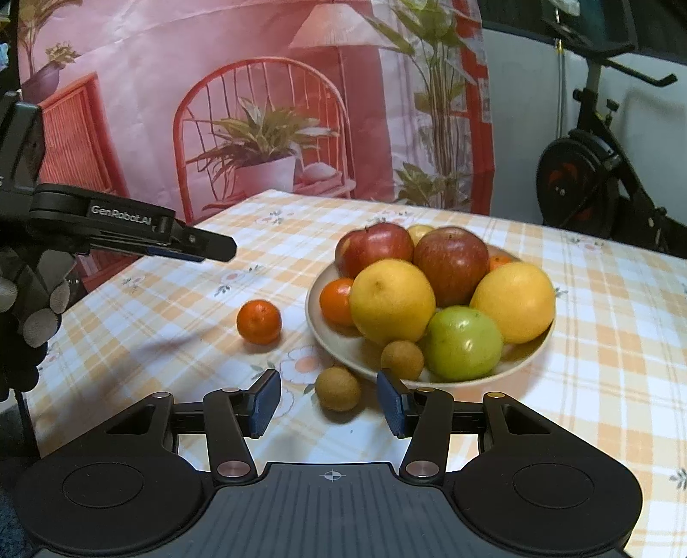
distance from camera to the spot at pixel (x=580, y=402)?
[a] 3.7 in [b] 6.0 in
b
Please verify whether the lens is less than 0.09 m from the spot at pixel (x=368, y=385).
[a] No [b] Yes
a
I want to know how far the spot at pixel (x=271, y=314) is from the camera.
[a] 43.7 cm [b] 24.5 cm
b
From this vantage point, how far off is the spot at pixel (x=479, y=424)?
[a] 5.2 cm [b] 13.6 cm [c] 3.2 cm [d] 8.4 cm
d
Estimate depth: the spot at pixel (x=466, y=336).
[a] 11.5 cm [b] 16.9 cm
b
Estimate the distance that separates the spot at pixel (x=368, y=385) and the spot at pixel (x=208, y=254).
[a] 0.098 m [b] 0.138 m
b
